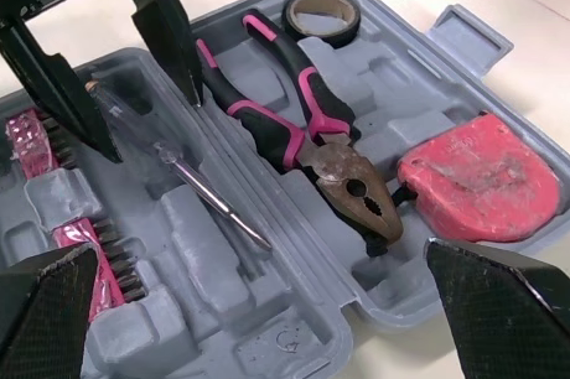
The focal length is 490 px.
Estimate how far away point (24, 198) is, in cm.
23.0
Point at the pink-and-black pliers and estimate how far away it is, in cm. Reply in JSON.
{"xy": [346, 178], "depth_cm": 21.3}
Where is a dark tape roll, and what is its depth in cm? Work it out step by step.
Position in the image: (315, 3)
Edge pixels: (283, 10), (359, 25)
Size in pixels = sqrt((359 - 283)^2 + (25 - 10)^2) = 77 px
Physical size: about 4.4 cm
Distance from the camera = focal length * physical size / size in pixels = 490 * 4.4 / 77 = 28.0 cm
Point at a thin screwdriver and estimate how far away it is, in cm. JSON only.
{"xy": [139, 130], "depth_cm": 24.3}
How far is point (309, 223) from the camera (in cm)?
20.2
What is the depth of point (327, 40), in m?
0.267
